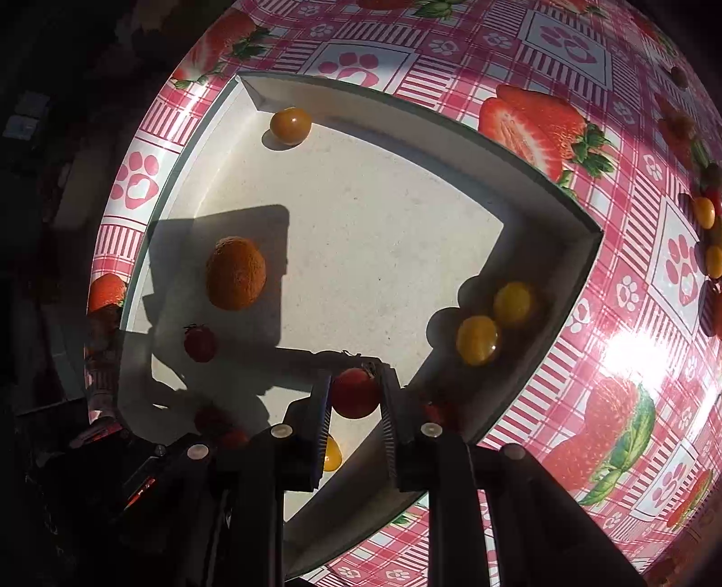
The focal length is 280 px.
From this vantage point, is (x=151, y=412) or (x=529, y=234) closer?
(x=529, y=234)

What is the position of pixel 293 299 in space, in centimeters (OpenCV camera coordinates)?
(-3.2, -0.5, 14.3)

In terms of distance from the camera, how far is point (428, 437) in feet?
0.24

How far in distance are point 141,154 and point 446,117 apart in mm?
205

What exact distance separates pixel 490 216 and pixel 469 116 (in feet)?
0.20

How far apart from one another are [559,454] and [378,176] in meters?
0.18

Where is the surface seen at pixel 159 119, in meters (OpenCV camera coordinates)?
(-0.145, -0.140, 0.132)

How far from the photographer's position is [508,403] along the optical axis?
0.282ft

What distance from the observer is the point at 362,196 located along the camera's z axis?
0.429 feet

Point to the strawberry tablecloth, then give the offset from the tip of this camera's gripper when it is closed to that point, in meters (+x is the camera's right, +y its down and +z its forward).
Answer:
(533, 122), offset (0.097, -0.138, -0.026)

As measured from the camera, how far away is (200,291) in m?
0.16

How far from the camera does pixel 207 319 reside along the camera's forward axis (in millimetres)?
163

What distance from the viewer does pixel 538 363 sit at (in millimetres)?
82

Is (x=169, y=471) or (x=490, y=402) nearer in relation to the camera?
(x=169, y=471)

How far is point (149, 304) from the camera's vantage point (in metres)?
0.17

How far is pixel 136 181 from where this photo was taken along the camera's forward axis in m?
0.15

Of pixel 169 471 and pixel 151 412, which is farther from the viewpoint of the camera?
pixel 151 412

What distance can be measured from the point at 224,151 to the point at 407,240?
5.44 inches
